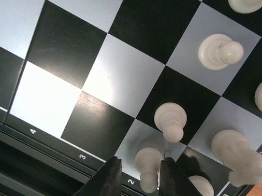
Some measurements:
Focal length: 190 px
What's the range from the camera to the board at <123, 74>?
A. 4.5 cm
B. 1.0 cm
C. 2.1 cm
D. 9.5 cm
D. 9.5 cm

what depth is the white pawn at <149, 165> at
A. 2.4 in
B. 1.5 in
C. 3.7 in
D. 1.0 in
C. 3.7 in

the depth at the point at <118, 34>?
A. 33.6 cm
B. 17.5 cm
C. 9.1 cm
C. 9.1 cm

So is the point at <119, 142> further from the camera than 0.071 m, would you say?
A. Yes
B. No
A. Yes

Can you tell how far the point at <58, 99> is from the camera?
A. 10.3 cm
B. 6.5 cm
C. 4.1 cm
A. 10.3 cm

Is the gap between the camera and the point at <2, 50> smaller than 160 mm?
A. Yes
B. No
A. Yes

